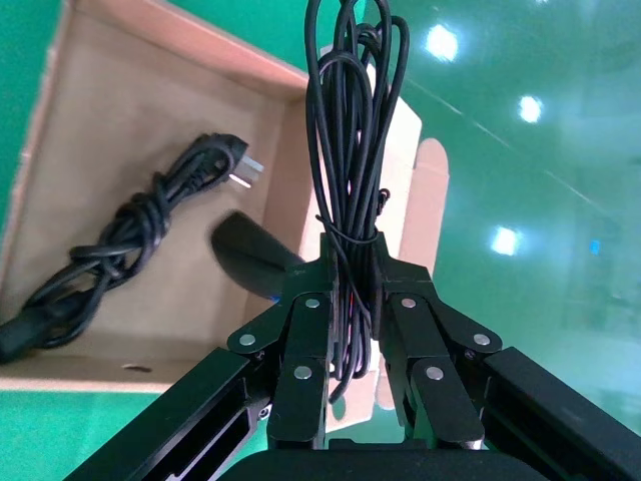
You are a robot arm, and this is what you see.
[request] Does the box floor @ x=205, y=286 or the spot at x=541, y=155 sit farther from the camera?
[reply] The spot at x=541, y=155
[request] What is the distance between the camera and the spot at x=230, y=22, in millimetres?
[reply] Approximately 350 millimetres
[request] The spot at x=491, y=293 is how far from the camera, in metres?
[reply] Approximately 0.567 metres
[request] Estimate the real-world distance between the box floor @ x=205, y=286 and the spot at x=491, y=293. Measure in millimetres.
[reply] Approximately 389 millimetres
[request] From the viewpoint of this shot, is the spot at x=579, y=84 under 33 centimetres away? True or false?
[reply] False
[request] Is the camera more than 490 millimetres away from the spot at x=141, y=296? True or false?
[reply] False
